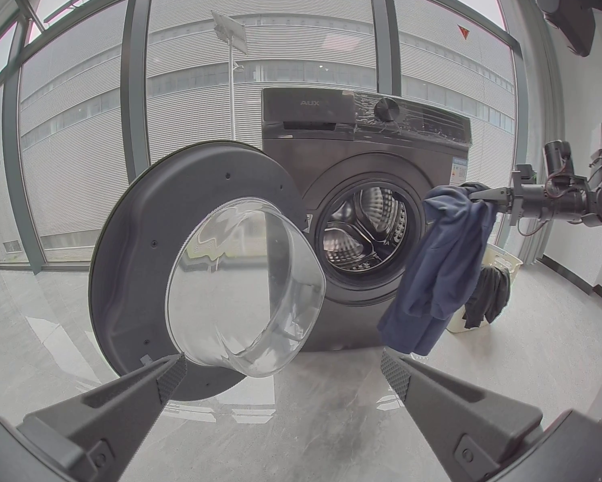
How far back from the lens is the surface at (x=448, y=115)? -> 45.9 centimeters.
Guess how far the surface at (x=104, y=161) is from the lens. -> 94.4 centimeters.
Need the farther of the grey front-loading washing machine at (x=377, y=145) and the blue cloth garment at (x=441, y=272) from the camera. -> The grey front-loading washing machine.
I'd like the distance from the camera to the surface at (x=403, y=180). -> 52.4 centimeters.
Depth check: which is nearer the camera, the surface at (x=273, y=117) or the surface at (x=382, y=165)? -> The surface at (x=273, y=117).
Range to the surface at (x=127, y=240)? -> 16.8 centimeters.
